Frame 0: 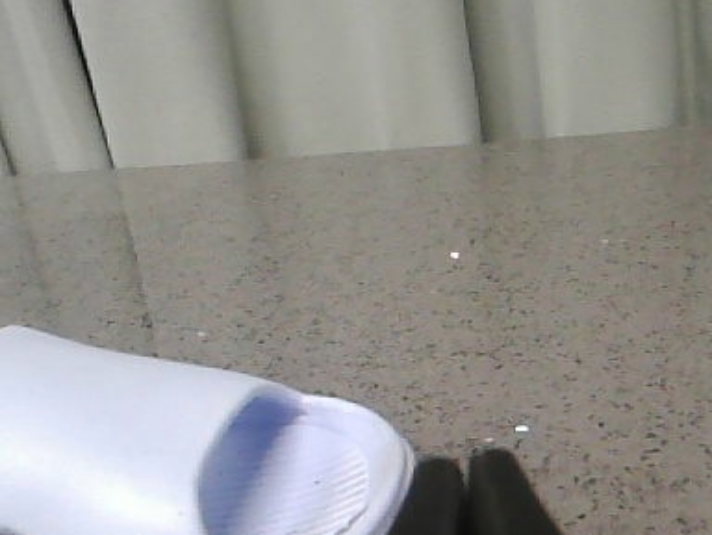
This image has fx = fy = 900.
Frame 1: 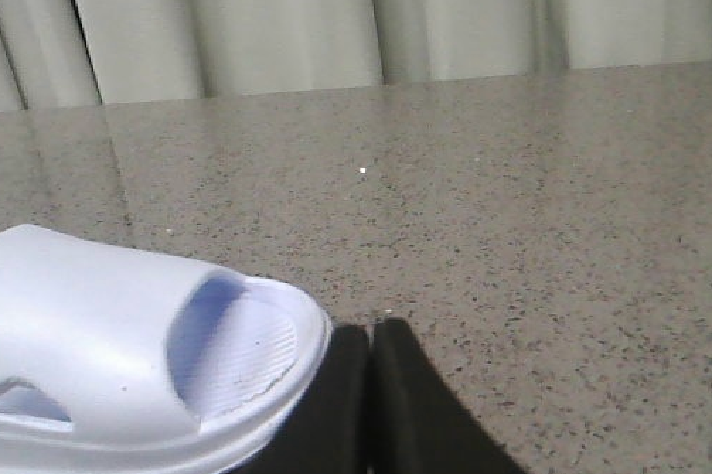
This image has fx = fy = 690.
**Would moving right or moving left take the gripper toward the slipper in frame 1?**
left

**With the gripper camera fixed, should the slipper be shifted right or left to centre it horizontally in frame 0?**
right

